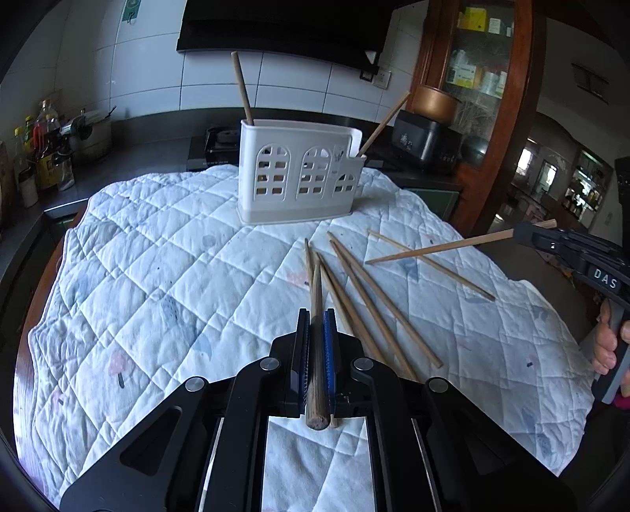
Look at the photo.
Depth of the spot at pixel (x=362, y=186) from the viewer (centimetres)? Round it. 55 centimetres.
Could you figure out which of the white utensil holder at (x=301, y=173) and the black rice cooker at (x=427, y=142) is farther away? The black rice cooker, by depth.
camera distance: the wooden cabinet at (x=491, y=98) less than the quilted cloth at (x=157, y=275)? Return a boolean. false
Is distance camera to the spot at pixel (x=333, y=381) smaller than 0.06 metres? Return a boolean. false
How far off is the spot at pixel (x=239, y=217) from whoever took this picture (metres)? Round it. It's 0.35 metres away.
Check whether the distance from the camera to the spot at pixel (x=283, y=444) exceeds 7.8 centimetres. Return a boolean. true
